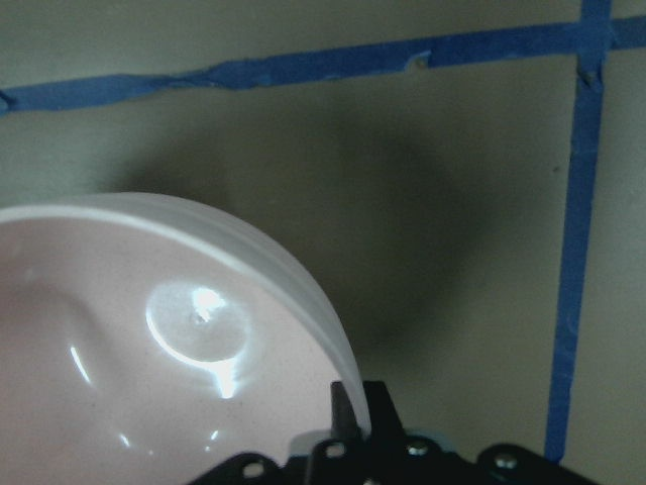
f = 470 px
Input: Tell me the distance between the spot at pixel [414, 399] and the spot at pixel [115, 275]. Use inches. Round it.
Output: 5 in
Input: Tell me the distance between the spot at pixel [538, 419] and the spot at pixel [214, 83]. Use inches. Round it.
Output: 8 in
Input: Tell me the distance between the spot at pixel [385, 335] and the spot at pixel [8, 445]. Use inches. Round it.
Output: 6 in
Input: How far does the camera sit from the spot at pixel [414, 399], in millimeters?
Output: 214 mm
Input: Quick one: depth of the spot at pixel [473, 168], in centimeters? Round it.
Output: 17 cm
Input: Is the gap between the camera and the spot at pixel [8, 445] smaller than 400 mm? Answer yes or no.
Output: Yes
